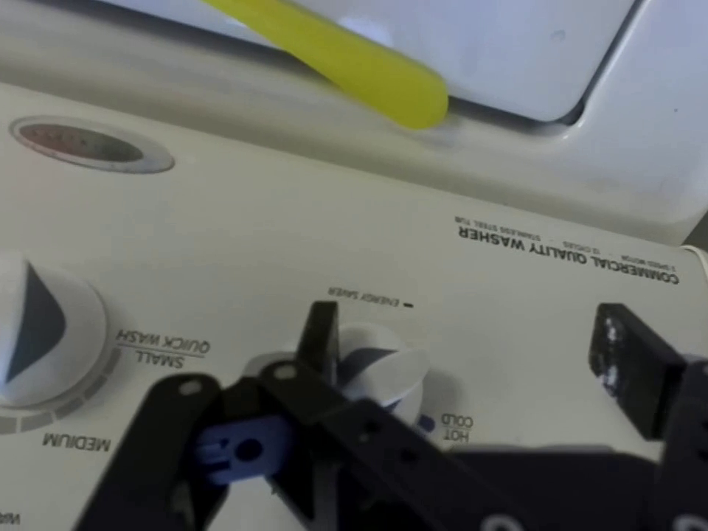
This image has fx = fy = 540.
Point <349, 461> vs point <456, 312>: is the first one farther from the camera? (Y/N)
N
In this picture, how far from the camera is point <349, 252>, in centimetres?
18.6
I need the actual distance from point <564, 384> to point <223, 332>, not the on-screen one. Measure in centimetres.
11.8
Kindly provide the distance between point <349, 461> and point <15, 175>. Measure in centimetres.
14.1
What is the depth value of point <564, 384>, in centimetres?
18.9
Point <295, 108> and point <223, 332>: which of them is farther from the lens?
point <295, 108>
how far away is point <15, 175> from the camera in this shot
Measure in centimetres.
16.5
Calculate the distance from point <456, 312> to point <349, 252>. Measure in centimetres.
4.3
